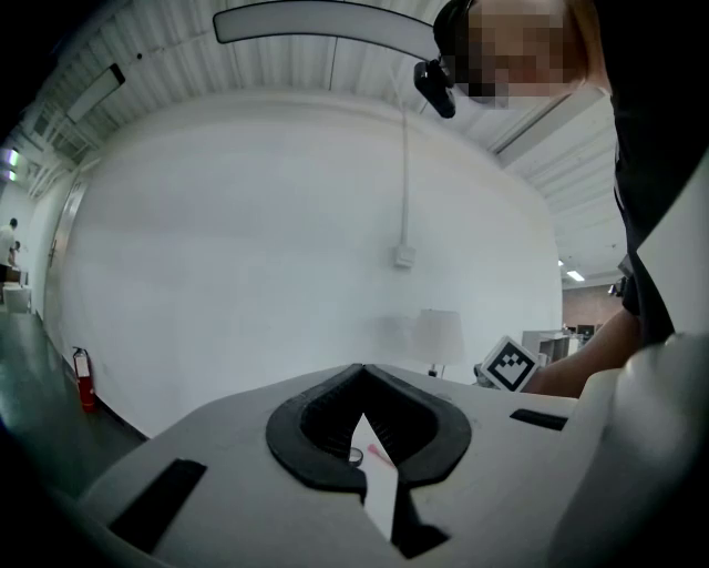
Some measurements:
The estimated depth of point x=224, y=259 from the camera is 0.591 m.
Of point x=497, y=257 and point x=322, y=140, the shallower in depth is point x=322, y=140.
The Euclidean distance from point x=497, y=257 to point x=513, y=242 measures 0.281 m.
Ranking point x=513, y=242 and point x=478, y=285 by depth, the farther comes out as point x=513, y=242.
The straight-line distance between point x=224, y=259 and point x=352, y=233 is 0.561 m.
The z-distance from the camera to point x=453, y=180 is 0.884 m.
